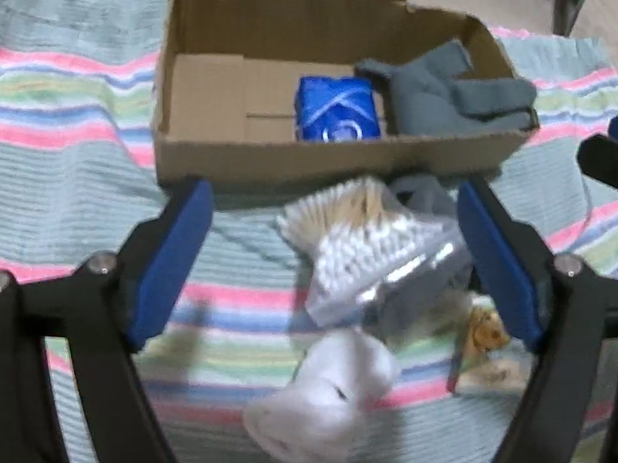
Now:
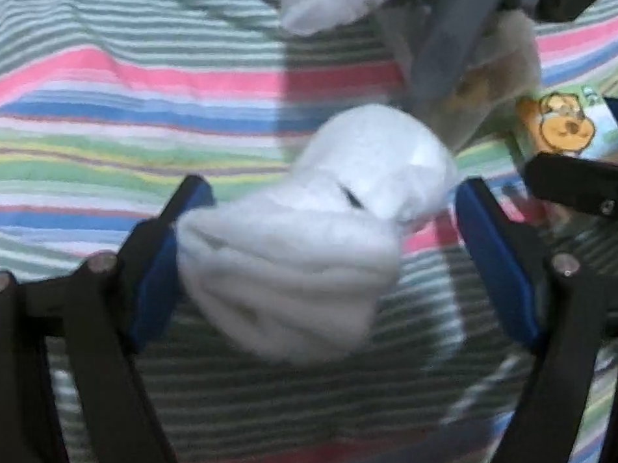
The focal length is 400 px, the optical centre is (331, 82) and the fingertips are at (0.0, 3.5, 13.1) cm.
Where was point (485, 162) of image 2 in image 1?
[425, 352]
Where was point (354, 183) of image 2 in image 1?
[341, 385]
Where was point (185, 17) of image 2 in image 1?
[229, 249]
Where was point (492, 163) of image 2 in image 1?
[430, 353]
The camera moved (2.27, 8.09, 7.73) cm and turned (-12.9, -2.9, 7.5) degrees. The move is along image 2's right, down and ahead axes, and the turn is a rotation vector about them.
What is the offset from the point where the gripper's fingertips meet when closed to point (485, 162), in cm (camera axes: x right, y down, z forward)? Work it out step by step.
Same point in image 1: (425, 352)
Lens distortion: too large to triangulate
Depth ≈ 15.8 cm
Right of the camera ≈ 6.6 cm
Down from the camera ≈ 3.4 cm
Offset = (right, down, depth) − fingertips = (6.6, 3.4, 15.8) − (0.0, 3.5, 13.1) = (6.6, -0.1, 2.7) cm
Between the fingers? no
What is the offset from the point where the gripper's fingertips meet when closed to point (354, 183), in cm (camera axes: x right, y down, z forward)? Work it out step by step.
Same point in image 1: (341, 385)
Lens distortion: too large to triangulate
Depth ≈ 10.0 cm
Right of the camera = (x − centre x) × depth ÷ focal length = (354 − 331) × 10.0 ÷ 400 = 0.6 cm
Down from the camera = (y − centre y) × depth ÷ focal length = (183 − 82) × 10.0 ÷ 400 = 2.5 cm
Offset = (right, down, depth) − fingertips = (0.6, 2.5, 10.0) − (0.0, 3.5, 13.1) = (0.6, -1.0, -3.1) cm
Between the fingers? maybe
